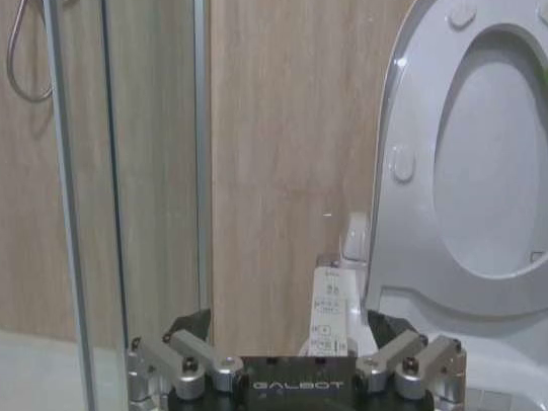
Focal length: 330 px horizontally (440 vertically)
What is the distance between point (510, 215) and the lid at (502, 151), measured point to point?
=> 8.5 cm.
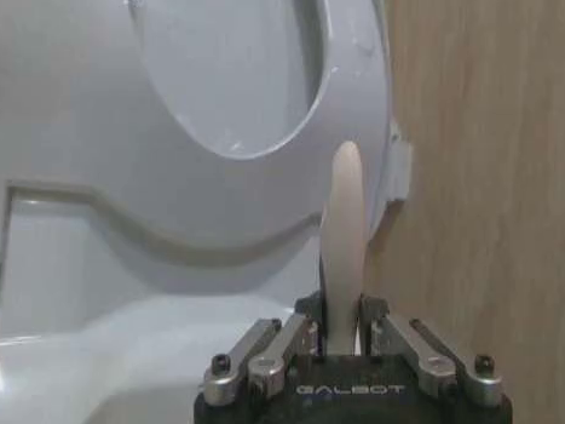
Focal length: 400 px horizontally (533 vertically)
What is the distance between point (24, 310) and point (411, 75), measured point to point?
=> 75.6 cm.
